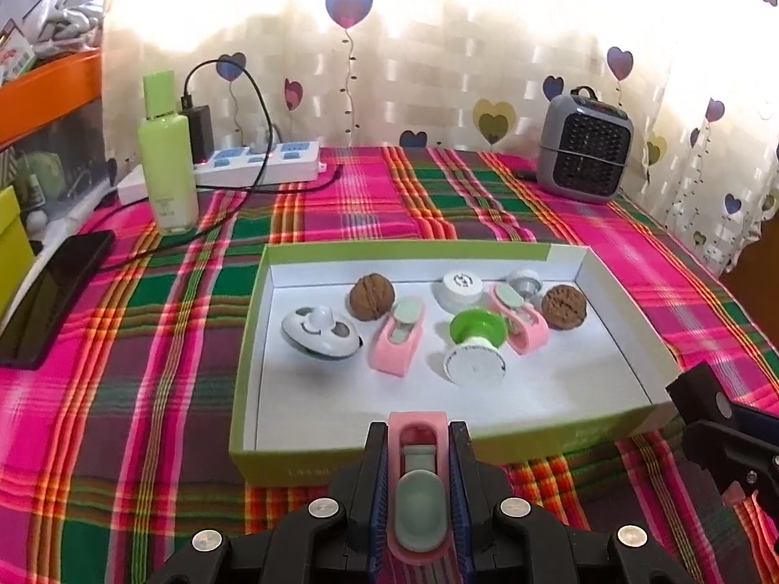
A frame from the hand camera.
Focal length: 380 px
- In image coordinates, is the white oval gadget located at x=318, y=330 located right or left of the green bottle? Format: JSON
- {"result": "right"}
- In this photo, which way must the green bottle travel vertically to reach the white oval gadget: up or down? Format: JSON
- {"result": "down"}
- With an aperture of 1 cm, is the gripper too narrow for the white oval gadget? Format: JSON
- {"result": true}
